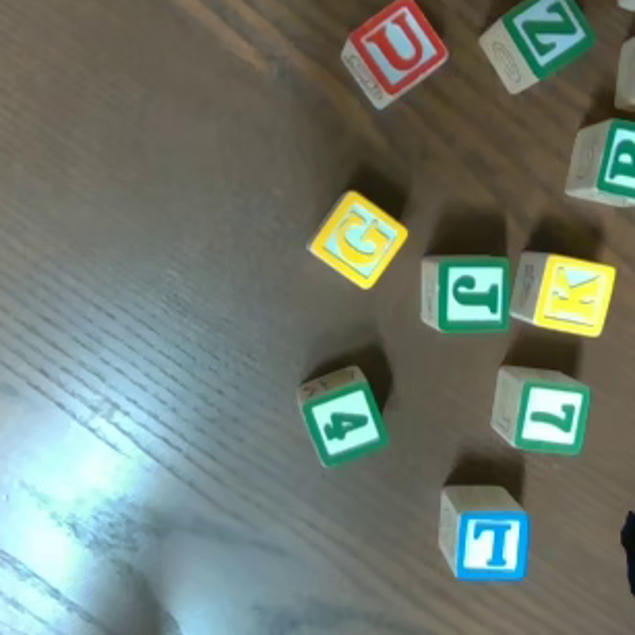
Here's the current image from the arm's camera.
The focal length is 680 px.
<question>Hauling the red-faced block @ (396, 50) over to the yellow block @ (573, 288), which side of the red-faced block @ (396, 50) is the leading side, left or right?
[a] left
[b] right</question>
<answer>b</answer>
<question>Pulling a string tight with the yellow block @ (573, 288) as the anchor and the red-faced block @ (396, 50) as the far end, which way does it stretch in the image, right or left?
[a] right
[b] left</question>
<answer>b</answer>
